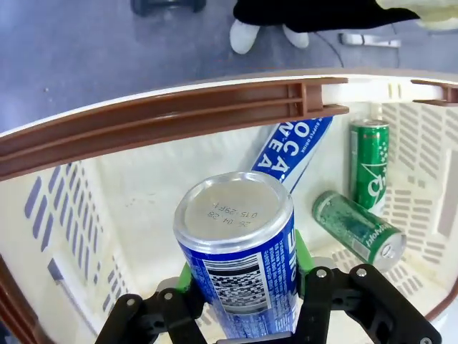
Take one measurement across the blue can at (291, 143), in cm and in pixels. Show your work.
Physical size ~ 4.8 cm
Edges: (272, 132), (312, 155)
Size in pixels = sqrt((312 - 272)**2 + (155 - 132)**2) = 46 px
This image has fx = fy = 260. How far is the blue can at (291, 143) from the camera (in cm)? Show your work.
Distance = focal length * physical size / size in pixels = 260 * 4.8 / 46 = 27.1 cm
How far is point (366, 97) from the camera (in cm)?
9.1
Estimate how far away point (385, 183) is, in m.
0.303
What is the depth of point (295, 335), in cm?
7.0
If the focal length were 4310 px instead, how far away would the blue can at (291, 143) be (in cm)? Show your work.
Distance = focal length * physical size / size in pixels = 4310 * 4.8 / 46 = 449.7 cm
